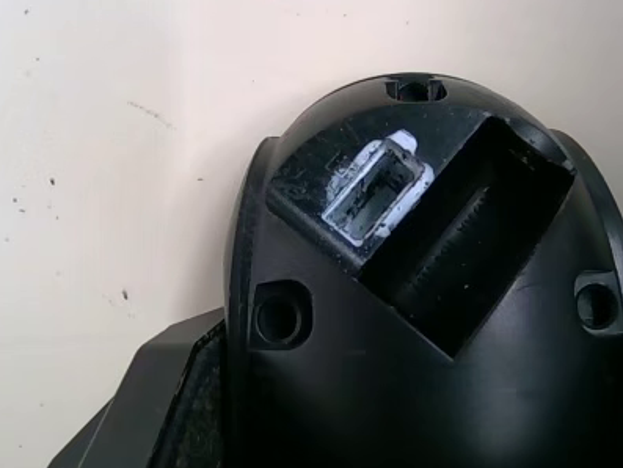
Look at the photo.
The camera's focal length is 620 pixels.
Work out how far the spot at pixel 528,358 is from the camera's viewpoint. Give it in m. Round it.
0.08 meters
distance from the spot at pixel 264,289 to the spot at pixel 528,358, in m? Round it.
0.04 meters
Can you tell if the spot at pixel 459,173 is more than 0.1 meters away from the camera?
No
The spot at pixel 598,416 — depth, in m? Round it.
0.08 meters
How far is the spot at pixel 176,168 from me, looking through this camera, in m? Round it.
0.11 meters
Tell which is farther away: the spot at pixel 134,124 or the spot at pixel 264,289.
The spot at pixel 134,124
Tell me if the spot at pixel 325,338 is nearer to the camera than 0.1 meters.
Yes
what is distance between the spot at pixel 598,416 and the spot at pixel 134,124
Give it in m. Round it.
0.09 meters
